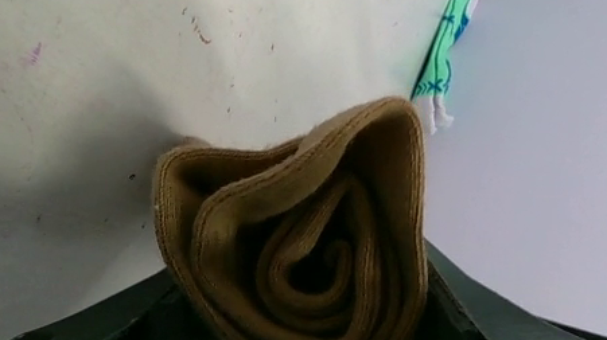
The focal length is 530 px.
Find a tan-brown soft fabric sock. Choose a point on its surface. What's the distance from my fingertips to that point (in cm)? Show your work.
Where the fingertips would meet: at (318, 242), depth ≈ 14.9 cm
Tan-brown soft fabric sock: at (292, 239), depth ≈ 10.7 cm
Ahead = object depth − fingertip depth = 10.7 − 14.9 = -4.2 cm
Right of the fingertips ≈ -0.4 cm
Down from the fingertips ≈ -0.5 cm
Straight-line distance = √(ahead² + right² + down²) = √((-4.2)² + (-0.4)² + (-0.5)²) = 4.2 cm
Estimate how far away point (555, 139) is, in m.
0.644
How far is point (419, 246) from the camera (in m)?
0.104
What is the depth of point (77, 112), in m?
0.113
